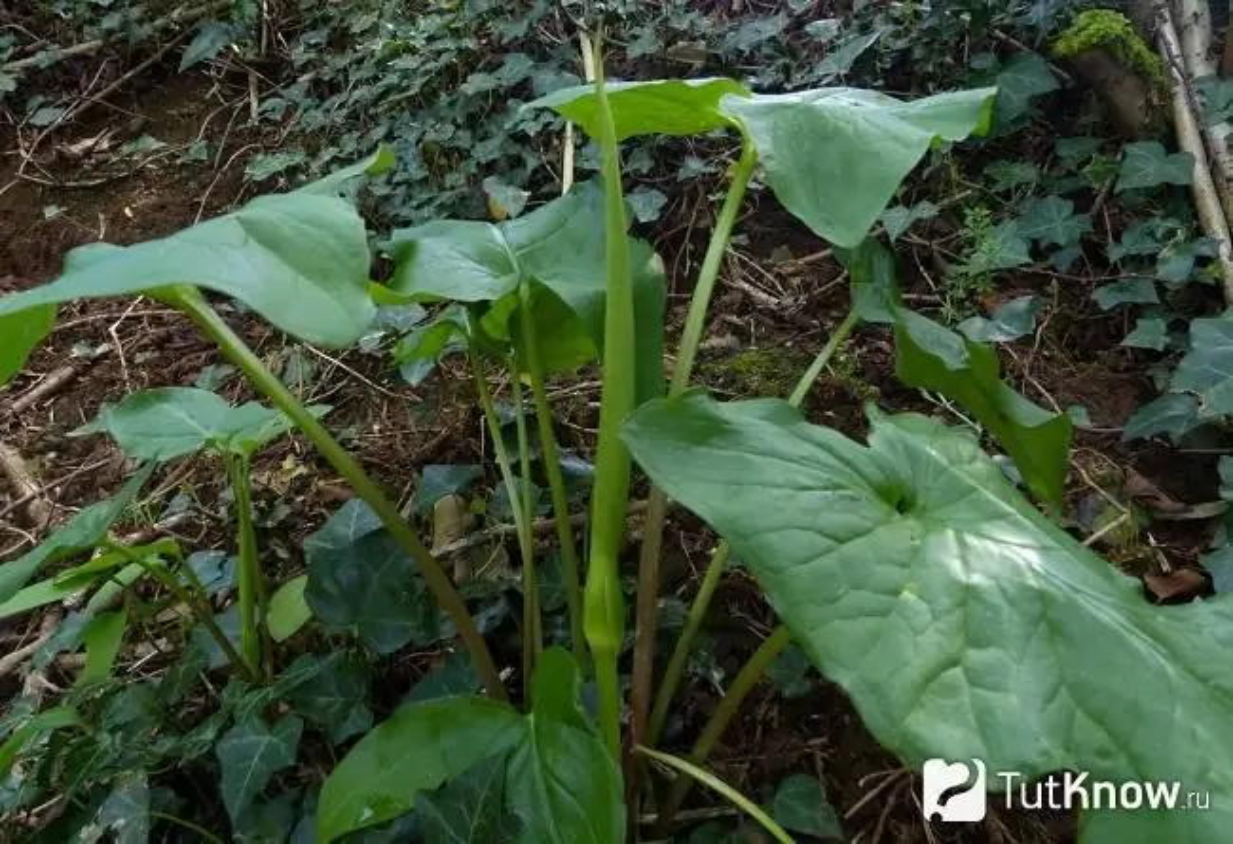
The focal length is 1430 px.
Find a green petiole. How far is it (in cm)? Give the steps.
Position in the image: (611, 440)
Opposite edges: (600, 42), (617, 759)
Apparent size = √((617 − 600)² + (759 − 42)²) = 717 px
Actual size ≈ 31.4 cm
Distance = focal length × actual size / apparent size = 1430 × 31.4 / 717 = 62.6 cm
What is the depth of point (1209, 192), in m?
0.98
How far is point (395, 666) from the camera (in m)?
0.79
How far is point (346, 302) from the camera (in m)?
0.53
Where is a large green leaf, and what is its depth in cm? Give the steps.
Position in the image: (535, 262)
Opposite edges: (387, 249), (662, 308)
Apparent size = √((662 − 387)² + (308 − 249)²) = 281 px
Actual size ≈ 14.3 cm
Distance = focal length × actual size / apparent size = 1430 × 14.3 / 281 = 72.8 cm
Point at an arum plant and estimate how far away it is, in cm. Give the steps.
Position in the image: (810, 198)
Opposite edges: (634, 738), (816, 90)
Apparent size = √((816 − 634)² + (738 − 90)²) = 673 px
Actual size ≈ 29.8 cm
Distance = focal length × actual size / apparent size = 1430 × 29.8 / 673 = 63.3 cm
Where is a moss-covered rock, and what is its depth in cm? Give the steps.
Position in the image: (1112, 42)
Opposite edges: (1067, 27), (1163, 63)
Apparent size = √((1163 − 1067)² + (63 − 27)²) = 103 px
Actual size ≈ 7.6 cm
Distance = focal length × actual size / apparent size = 1430 × 7.6 / 103 = 105.5 cm
